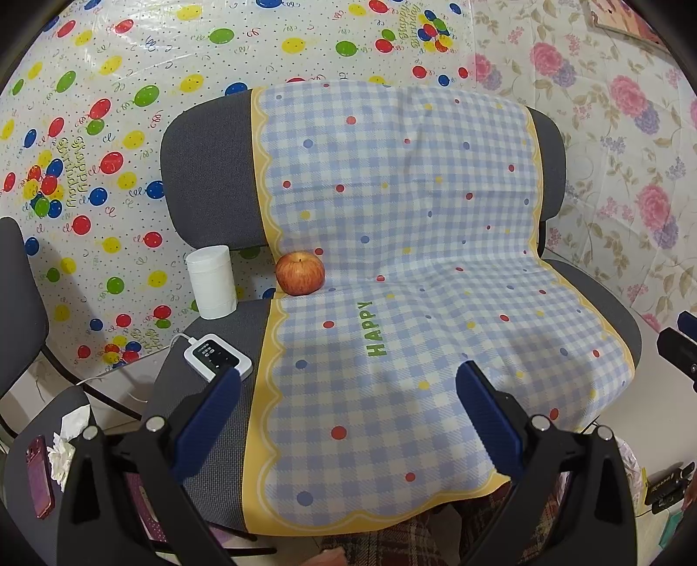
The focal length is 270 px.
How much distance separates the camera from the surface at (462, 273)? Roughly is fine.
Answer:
18 in
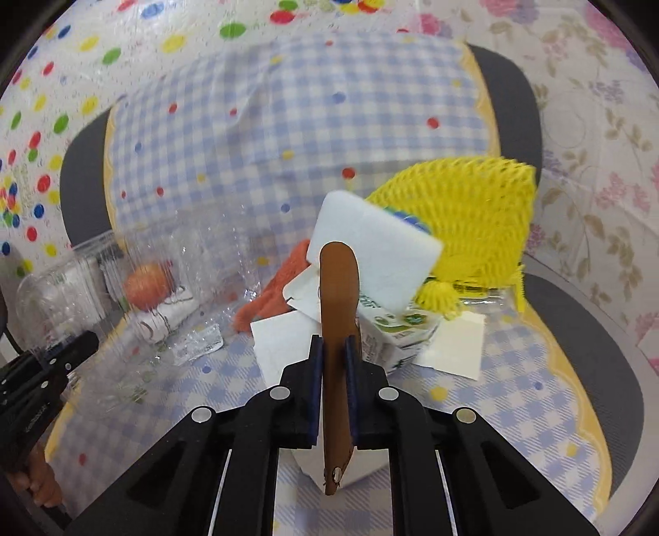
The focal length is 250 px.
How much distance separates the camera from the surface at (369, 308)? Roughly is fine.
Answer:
8 in
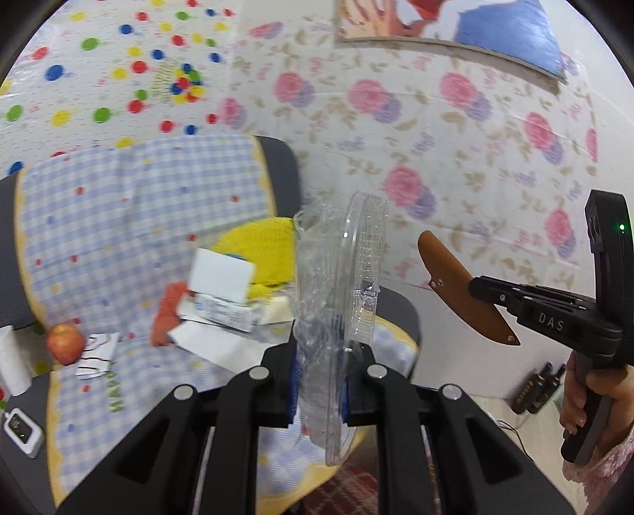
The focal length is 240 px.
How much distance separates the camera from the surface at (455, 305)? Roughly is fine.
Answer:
8 in
